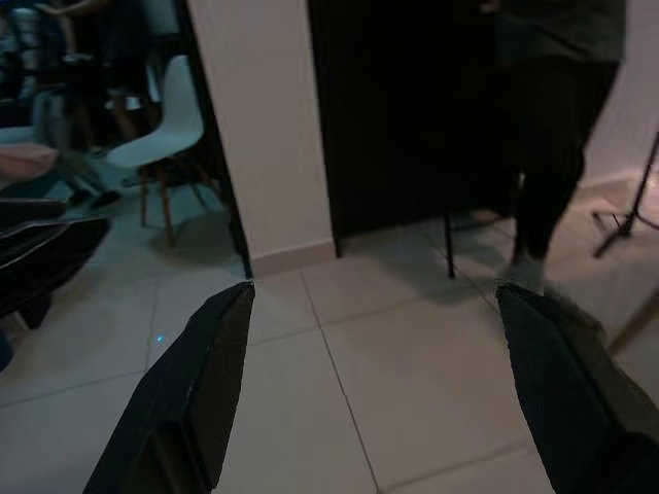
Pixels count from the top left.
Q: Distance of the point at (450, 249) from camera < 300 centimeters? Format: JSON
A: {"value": true}
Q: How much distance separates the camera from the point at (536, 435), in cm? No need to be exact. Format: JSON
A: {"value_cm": 9}
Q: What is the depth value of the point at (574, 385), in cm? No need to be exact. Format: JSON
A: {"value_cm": 8}
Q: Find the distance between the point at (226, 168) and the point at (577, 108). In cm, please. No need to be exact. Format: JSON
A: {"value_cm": 92}
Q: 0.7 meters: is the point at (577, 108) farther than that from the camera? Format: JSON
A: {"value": true}
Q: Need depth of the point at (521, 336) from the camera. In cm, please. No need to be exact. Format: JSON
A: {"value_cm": 9}
